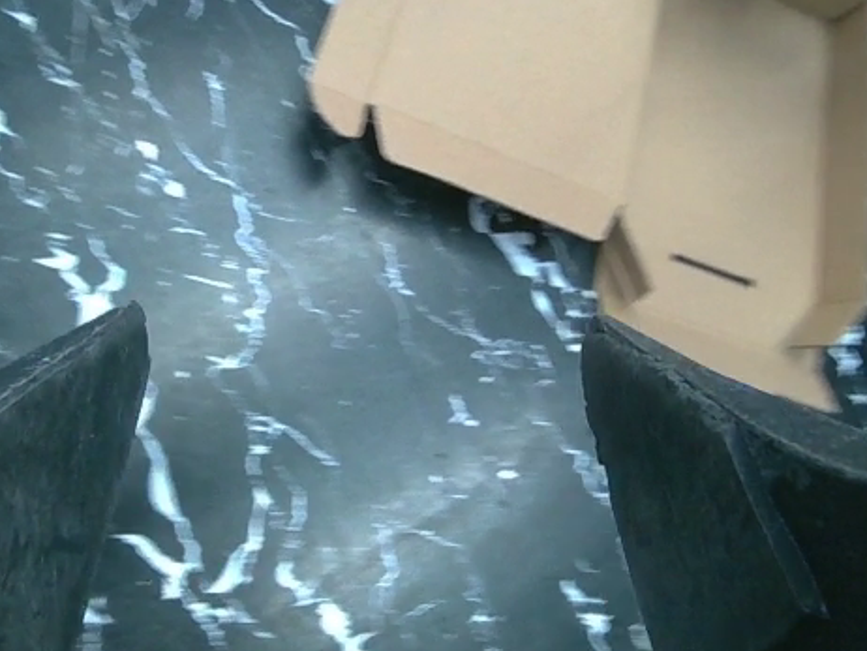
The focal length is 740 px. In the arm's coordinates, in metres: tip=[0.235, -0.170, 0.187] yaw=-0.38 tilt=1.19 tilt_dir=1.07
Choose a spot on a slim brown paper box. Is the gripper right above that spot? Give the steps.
Slim brown paper box: at (547, 34)
Going straight down, the gripper lands at: (244, 401)
Offset right in the image ≈ 0.134 m
Offset up in the image ≈ 0.179 m
Image right, in the arm's axes = (cos(yaw), sin(yaw)) = (cos(-0.38), sin(-0.38)) = (0.929, -0.371)
Image up, in the arm's axes = (-sin(yaw), cos(yaw)) = (0.371, 0.929)
Move = offset right × image right + offset up × image up = 0.134 × (0.929, -0.371) + 0.179 × (0.371, 0.929) = (0.191, 0.117) m
New position = tip + move = (0.235, -0.170) + (0.191, 0.117) = (0.426, -0.053) m
Distance to move = √(0.191² + 0.117²) = 0.224 m
Lined up (within 0.02 m)? 0.224 ≥ 0.02, so no
